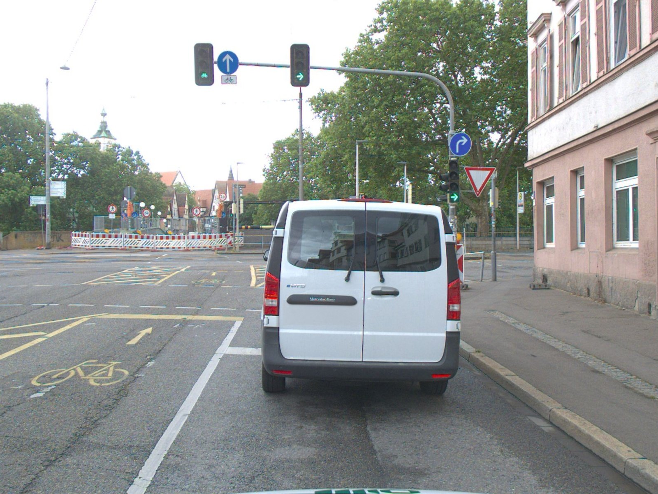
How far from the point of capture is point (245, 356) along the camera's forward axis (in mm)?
8507

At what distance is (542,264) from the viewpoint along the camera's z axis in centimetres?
1869

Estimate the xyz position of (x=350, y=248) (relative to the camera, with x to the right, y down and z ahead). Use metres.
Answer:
(0.19, 0.01, 5.79)

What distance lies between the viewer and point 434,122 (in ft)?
149

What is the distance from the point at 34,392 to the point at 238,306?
724cm

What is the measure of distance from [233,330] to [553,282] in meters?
10.3

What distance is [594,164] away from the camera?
48.2ft

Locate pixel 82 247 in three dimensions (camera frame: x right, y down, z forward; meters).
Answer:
(-16.91, 0.02, 45.65)

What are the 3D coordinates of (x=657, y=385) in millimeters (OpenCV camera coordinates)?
(3486, 1396, 7032)

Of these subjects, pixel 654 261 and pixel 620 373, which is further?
pixel 654 261

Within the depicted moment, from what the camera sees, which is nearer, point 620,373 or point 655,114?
point 620,373

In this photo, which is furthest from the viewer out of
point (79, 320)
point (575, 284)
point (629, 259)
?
point (575, 284)

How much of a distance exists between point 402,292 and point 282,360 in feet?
3.89

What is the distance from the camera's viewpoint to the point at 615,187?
552 inches

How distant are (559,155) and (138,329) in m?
11.6

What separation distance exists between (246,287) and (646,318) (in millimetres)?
9948

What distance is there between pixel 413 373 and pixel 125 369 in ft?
11.9

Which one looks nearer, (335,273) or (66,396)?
(335,273)

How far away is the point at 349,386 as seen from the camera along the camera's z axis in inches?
227

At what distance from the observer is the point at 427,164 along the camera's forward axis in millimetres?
48672

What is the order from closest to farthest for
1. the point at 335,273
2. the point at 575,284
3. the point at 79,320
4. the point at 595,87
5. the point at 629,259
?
the point at 335,273 → the point at 79,320 → the point at 629,259 → the point at 595,87 → the point at 575,284

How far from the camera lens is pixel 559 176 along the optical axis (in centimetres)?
1710

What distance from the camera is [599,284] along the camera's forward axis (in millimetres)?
14408
